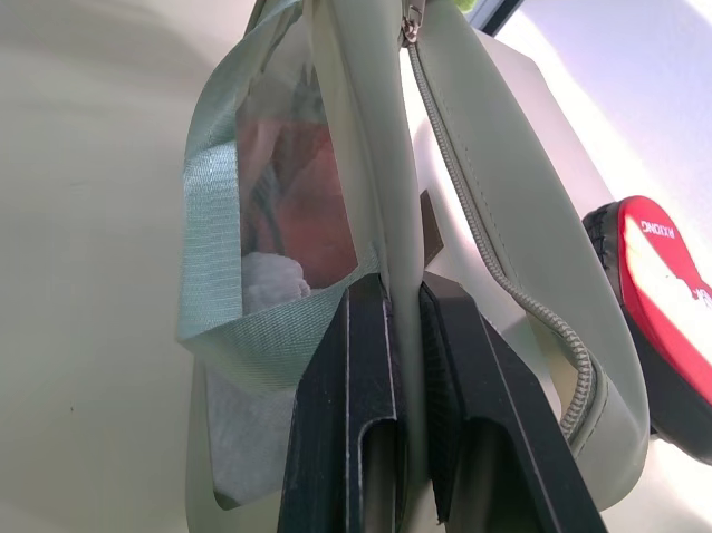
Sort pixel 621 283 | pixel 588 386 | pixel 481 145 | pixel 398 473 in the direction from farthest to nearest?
pixel 621 283, pixel 481 145, pixel 588 386, pixel 398 473

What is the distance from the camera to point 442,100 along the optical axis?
13.4cm

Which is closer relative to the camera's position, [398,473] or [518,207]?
[398,473]

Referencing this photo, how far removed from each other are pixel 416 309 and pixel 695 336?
1.235ft

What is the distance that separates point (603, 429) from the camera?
0.09 m

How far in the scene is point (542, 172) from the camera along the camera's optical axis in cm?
12.6

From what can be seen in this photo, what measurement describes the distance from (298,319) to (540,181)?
0.08m

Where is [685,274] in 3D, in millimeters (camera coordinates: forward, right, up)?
(410, 306, -8)

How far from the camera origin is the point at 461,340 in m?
0.07

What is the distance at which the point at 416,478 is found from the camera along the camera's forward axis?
0.07m

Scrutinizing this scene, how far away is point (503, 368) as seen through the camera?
64 mm

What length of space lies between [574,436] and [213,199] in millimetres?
140

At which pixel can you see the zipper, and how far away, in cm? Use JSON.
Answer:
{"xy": [501, 279], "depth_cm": 10.6}

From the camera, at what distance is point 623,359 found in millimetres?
101

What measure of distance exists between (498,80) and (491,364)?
4.15 inches

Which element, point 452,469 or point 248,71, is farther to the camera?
point 248,71

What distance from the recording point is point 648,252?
0.39 m

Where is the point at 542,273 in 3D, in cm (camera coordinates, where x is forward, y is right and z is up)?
(11.1, 4.7, -0.2)
